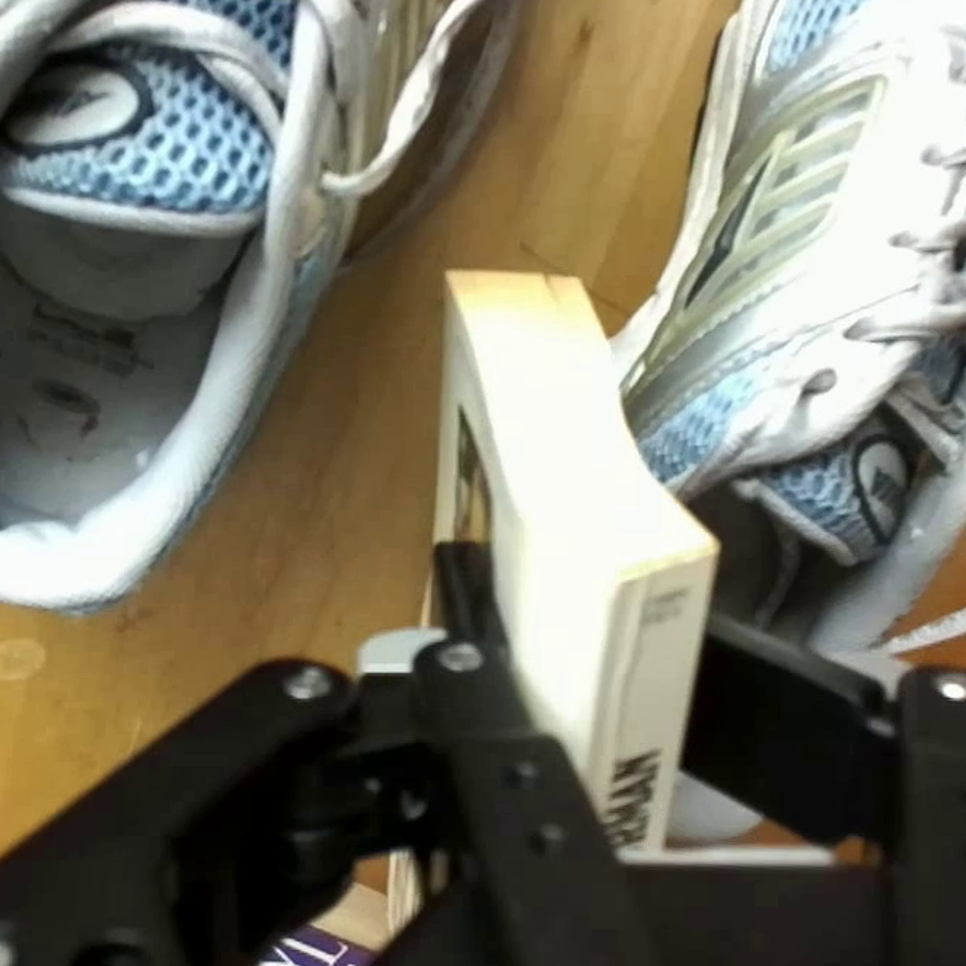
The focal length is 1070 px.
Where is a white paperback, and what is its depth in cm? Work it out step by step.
Position in the image: (554, 471)
Endpoints: (495, 590), (673, 498)
Size in the image = sqrt((673 - 495)^2 + (590 - 498)^2) = 200 px
Actual size ≈ 2.5 cm
Depth = focal length * actual size / size in the image = 1070 * 2.5 / 200 = 13.4 cm
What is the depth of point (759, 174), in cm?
21.4
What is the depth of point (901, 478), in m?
0.206
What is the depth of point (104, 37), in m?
0.163
